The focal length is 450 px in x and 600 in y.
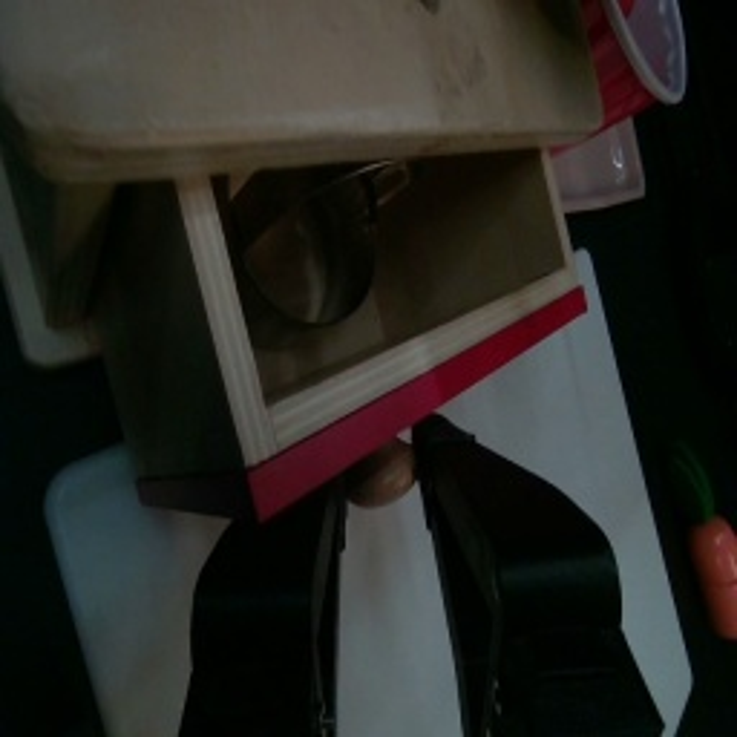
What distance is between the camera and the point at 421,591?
18.7 centimetres

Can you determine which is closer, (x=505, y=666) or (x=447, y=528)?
(x=505, y=666)

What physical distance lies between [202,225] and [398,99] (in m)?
0.042

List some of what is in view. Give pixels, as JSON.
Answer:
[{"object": "pulled-out red drawer", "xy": [433, 390]}, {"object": "cutter", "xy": [303, 257]}]

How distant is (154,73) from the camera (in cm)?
6.1

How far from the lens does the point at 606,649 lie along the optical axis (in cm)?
7.0

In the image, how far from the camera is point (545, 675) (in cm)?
6.8

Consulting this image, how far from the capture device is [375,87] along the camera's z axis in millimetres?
85

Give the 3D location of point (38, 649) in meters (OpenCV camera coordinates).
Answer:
(-0.091, 0.058, 0.123)

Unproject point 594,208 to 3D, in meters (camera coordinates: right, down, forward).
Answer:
(0.164, -0.088, 0.325)

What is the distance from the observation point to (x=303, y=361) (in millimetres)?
162

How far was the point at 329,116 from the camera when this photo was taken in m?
0.078

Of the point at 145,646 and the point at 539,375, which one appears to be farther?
the point at 539,375

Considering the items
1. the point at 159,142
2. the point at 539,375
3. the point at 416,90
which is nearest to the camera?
the point at 159,142

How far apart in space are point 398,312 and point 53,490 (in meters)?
0.124

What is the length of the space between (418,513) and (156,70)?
0.525 feet

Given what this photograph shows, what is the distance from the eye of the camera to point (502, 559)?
74 millimetres

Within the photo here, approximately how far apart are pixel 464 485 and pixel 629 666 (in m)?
0.037
